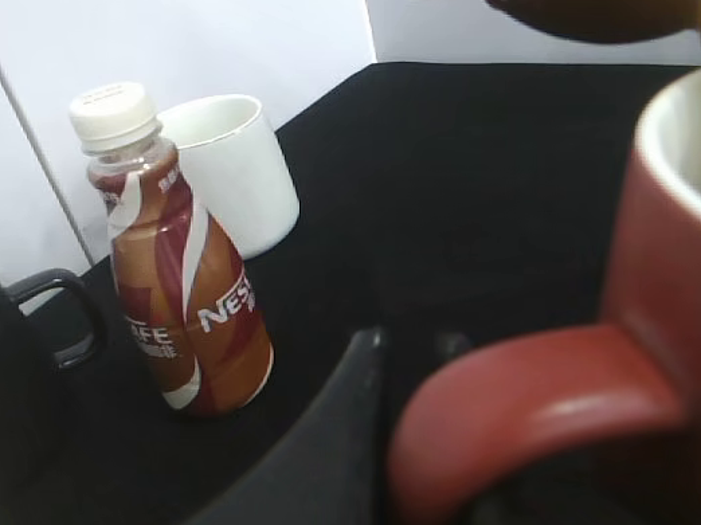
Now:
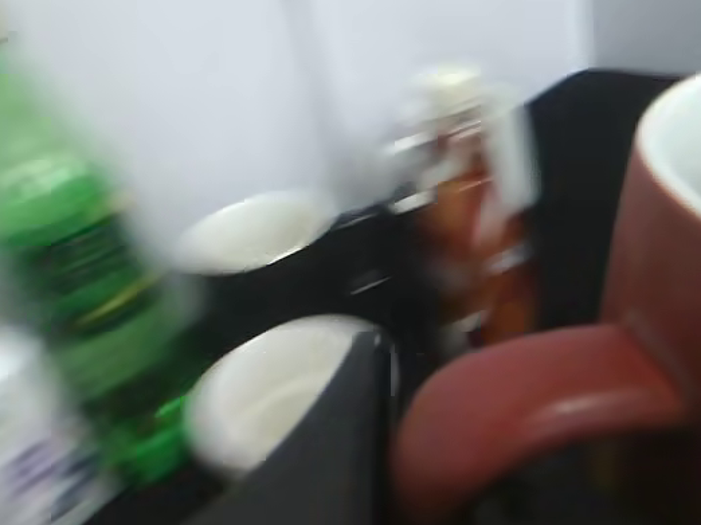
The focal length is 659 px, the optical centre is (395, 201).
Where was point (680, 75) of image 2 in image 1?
[463, 65]
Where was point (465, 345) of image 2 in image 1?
[200, 412]
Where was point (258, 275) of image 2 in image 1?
out of view
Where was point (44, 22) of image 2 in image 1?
out of view
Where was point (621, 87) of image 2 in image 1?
[406, 82]
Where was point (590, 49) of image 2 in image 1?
[376, 43]
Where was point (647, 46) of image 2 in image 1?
[430, 37]
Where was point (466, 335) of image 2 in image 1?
[195, 401]
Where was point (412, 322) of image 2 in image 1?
[143, 390]
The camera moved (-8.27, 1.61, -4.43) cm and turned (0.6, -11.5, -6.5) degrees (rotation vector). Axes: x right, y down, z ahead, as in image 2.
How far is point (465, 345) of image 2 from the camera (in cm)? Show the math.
Same point in image 1: (200, 412)
Lens distortion: small
Corrected for the turn = (200, 412) rotated by (-0.6, 11.5, 6.5) degrees = (315, 396)
Shift in x = 315 - 465 = -150 px
Pixels from centre = 315 - 395 = -80 px
Depth = (focal length * move right - pixels from centre * move ahead) / shift = (659 * (-8.27) - (-80) * (-4.43)) / (-150) = (-5449.93 - 354.4) / (-150) = -5804.33 / (-150) = 38.7 cm
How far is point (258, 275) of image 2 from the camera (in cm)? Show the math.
Same point in image 1: out of view, so can't triangulate
Depth by eye: about 34.3 cm
